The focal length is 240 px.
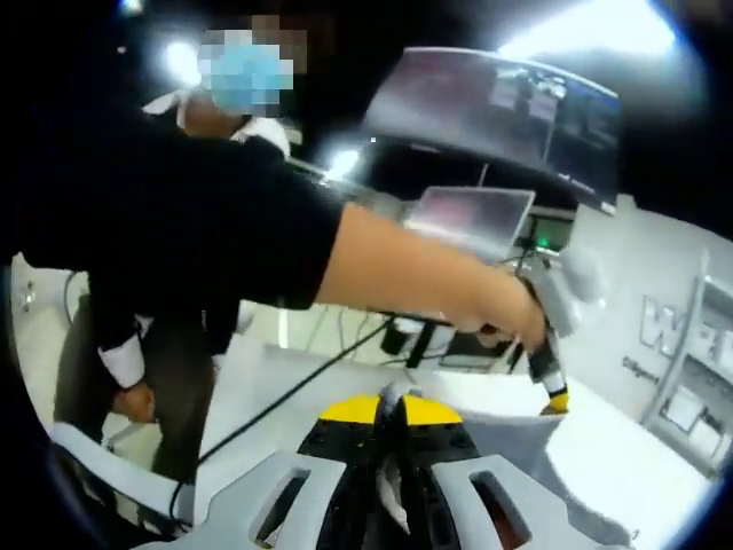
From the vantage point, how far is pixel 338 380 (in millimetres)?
314

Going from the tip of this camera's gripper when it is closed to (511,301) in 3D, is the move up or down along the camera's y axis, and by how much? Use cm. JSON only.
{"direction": "up", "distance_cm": 4.1}

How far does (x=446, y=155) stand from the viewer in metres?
0.479

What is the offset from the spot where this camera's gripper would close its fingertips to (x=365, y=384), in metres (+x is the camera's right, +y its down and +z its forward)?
(-0.034, 0.088, 0.204)

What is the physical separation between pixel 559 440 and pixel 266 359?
1.720 ft

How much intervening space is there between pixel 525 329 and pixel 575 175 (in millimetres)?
364

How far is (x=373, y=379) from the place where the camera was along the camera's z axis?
35.1 cm

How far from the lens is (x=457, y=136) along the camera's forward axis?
43.4 cm

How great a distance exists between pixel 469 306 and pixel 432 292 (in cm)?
3.9

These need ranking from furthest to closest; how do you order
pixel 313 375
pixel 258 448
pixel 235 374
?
pixel 313 375, pixel 235 374, pixel 258 448

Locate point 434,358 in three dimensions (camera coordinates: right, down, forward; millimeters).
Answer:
(498, 681, 2169)

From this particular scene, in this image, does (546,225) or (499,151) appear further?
(546,225)

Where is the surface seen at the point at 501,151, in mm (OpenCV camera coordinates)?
(241, -269, 392)

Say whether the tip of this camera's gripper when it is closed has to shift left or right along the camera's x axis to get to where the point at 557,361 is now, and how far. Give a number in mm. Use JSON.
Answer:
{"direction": "right", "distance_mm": 165}

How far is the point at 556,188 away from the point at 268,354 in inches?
22.49

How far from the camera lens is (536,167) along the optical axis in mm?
360

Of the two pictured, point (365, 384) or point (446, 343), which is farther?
point (446, 343)

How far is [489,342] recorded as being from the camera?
0.839 feet

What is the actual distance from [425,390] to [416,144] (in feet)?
1.680

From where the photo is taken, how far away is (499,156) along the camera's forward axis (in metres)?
0.398

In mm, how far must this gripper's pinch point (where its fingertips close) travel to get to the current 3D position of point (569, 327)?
171

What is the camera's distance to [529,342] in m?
0.202

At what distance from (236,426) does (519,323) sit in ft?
0.909

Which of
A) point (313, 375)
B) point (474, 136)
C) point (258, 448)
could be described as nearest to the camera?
point (258, 448)

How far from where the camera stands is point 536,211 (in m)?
3.121

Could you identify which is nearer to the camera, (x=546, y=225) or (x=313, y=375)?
(x=313, y=375)

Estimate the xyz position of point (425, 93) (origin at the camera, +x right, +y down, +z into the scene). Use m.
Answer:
(0.108, -0.471, 0.452)
